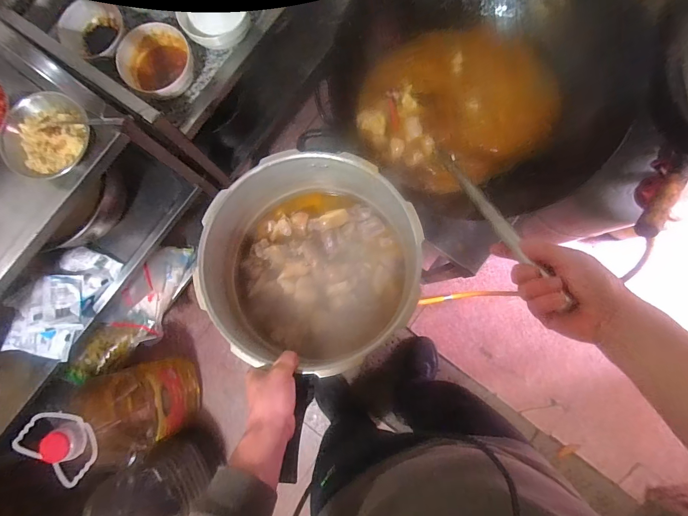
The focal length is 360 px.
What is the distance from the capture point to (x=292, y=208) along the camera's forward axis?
71.0 cm

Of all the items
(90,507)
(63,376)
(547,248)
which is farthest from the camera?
(63,376)

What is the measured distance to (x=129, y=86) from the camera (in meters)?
0.712

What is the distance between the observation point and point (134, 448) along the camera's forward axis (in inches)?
37.81

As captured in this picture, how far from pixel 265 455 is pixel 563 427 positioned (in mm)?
1311

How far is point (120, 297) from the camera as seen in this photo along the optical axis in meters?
1.109

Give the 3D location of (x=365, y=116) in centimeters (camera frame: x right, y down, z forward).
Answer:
(3.9, -25.4, 64.4)

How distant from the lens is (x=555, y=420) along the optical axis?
1282mm

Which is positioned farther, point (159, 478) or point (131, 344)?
point (131, 344)

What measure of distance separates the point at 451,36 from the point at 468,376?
1067 mm

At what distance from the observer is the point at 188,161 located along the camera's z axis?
31.81 inches

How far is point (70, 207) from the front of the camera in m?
0.635

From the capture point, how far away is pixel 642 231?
21.46 inches

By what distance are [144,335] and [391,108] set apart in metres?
1.110

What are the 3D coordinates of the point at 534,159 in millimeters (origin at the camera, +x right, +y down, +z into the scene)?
(354, -183, 668)

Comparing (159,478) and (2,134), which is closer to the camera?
(2,134)

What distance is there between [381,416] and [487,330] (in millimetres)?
496

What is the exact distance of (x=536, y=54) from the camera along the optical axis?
0.637 metres

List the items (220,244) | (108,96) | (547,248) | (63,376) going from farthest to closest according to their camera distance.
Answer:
1. (63,376)
2. (108,96)
3. (220,244)
4. (547,248)

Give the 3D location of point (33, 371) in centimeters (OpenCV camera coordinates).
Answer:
(-83.2, 30.5, 96.6)

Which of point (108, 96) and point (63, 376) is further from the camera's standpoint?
point (63, 376)

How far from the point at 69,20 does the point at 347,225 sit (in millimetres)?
718

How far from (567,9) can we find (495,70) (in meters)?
0.130
